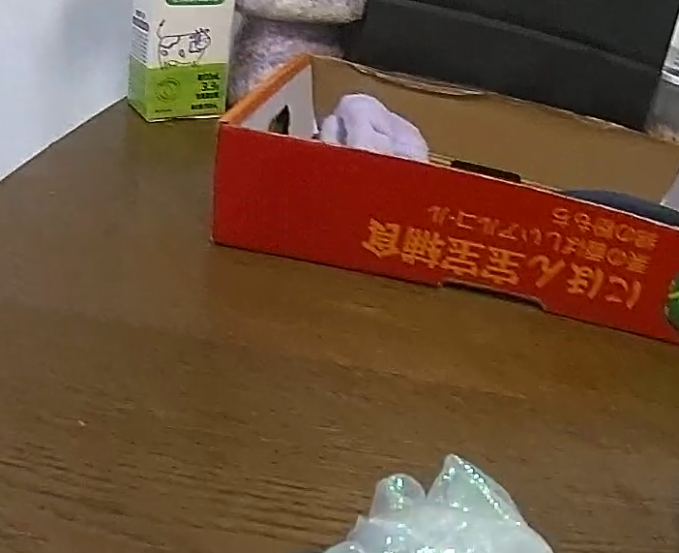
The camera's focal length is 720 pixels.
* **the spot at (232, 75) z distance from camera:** 64.4 cm.
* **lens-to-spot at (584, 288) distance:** 38.2 cm.
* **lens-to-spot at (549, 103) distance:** 59.6 cm.
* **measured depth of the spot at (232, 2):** 58.0 cm.
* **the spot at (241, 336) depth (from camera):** 33.3 cm.
